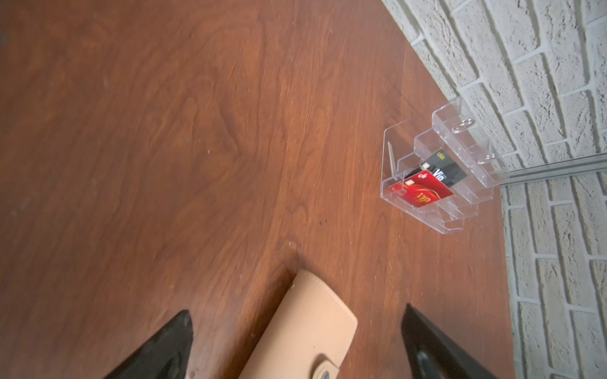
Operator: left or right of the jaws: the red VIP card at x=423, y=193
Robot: right
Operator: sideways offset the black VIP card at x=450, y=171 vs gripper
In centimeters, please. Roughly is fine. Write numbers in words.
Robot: twenty-one centimetres to the right
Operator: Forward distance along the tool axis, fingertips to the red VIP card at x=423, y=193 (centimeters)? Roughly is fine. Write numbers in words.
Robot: twenty-one centimetres
